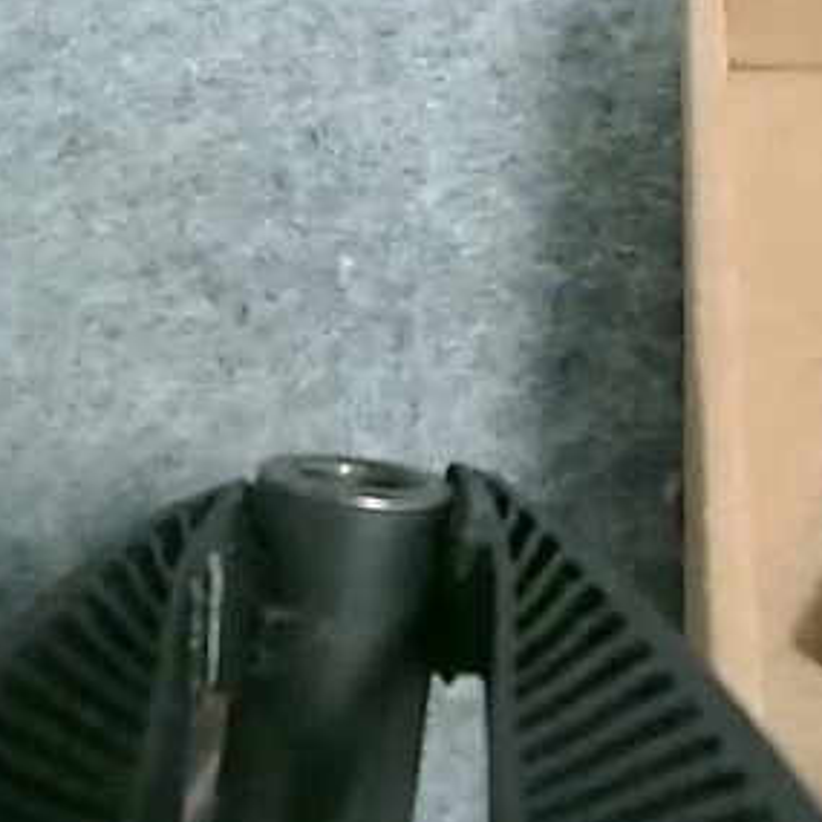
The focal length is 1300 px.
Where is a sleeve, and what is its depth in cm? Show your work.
Position in the image: (318, 702)
Edges: (244, 663), (427, 685)
Size in the image = √((427 - 244)² + (685 - 663)²) = 184 px
Real size ≈ 1.7 cm
Depth = focal length · real size / size in the image = 1300 · 1.7 / 184 = 12.0 cm
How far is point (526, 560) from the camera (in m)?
0.112
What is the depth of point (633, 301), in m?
0.218
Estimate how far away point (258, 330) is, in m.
0.220
